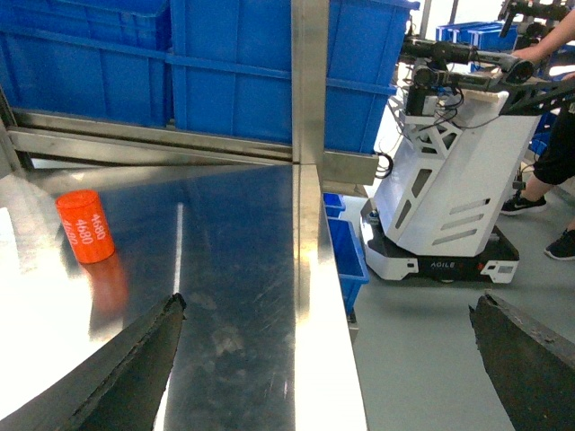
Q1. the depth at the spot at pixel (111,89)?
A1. Its depth is about 79.4 centimeters.

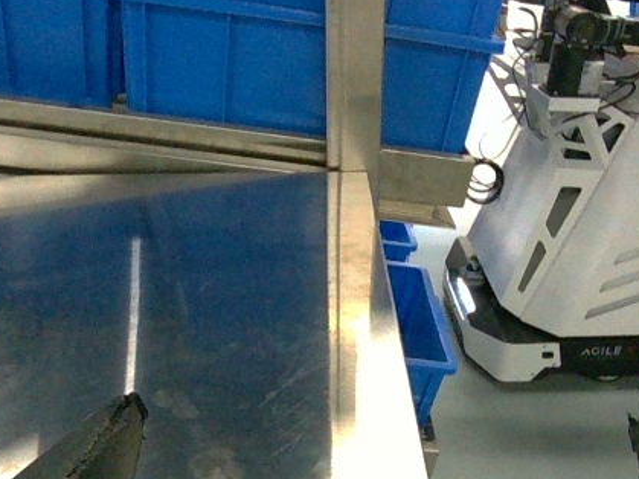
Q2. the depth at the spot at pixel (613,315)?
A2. Its depth is about 146.0 centimeters.

